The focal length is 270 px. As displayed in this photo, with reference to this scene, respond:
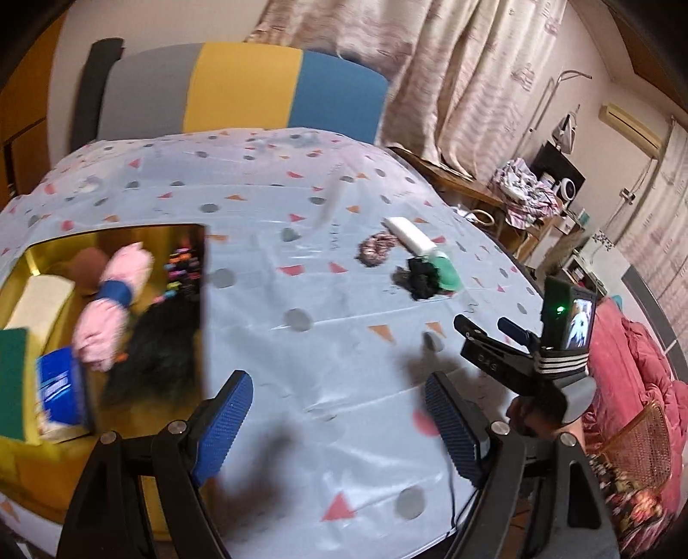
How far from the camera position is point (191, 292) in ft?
0.686

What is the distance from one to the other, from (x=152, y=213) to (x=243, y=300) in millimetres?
232

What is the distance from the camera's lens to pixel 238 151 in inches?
23.93

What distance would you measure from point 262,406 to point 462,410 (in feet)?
0.530

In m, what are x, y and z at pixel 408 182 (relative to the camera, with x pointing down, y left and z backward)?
(-0.319, -0.192, -0.649)

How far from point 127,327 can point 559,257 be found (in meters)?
3.168

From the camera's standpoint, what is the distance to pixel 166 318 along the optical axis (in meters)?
0.184

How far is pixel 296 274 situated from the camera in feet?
1.038

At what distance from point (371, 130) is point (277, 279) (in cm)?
93.5

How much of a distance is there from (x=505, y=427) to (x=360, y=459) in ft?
0.496

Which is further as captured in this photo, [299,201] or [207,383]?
[299,201]

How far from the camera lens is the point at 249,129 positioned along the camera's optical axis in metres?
0.739

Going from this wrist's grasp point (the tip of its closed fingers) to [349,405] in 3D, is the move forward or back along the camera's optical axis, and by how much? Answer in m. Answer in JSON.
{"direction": "forward", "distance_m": 0.088}

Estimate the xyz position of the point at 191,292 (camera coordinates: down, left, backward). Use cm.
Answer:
(-0.6, 13.0, -20.9)

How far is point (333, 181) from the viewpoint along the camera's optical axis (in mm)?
524

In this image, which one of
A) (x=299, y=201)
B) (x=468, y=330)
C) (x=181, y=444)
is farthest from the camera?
(x=299, y=201)

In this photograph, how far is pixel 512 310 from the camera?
43.4cm

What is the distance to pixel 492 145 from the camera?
1.173m

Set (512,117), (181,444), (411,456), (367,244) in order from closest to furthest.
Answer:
(181,444) < (411,456) < (367,244) < (512,117)

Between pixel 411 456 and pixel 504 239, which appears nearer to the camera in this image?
pixel 411 456

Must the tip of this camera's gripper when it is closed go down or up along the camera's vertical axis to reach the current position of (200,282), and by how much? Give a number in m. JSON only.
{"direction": "up", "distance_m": 0.050}

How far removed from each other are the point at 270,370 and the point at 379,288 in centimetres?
19.2

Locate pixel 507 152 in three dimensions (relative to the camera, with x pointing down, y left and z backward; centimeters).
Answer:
(-105.0, -121.0, -138.1)

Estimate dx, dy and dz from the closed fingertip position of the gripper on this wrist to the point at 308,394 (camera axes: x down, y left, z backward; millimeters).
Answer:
(46, 25, -84)

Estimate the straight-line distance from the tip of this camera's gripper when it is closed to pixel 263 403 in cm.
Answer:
10.1

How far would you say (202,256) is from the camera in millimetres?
234

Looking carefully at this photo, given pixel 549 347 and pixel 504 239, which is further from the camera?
pixel 504 239
